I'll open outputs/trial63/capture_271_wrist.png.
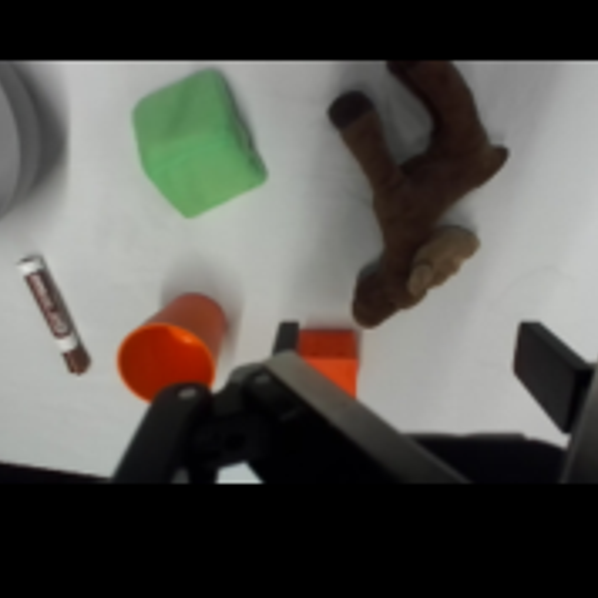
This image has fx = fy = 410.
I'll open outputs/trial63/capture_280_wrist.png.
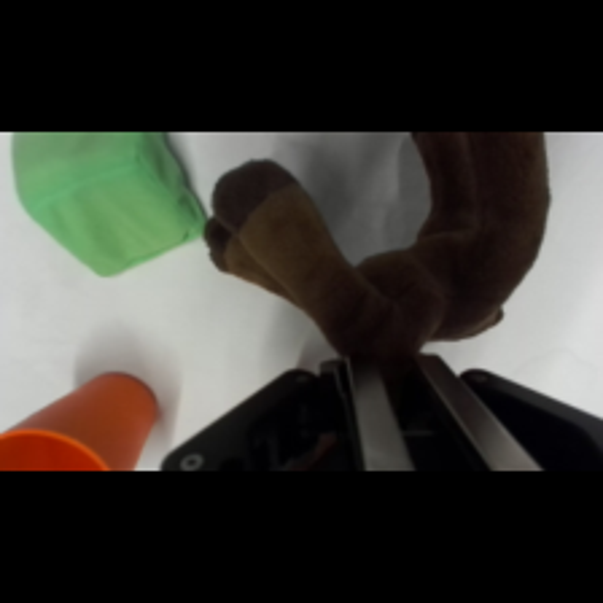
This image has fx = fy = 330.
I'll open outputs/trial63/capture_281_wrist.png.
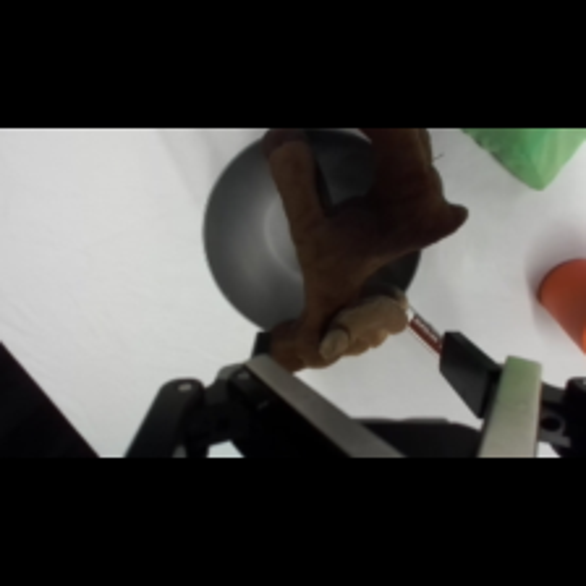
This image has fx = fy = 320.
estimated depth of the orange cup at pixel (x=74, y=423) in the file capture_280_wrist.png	18.0 centimeters
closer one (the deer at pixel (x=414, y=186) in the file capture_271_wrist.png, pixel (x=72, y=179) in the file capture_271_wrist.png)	the deer at pixel (x=414, y=186) in the file capture_271_wrist.png
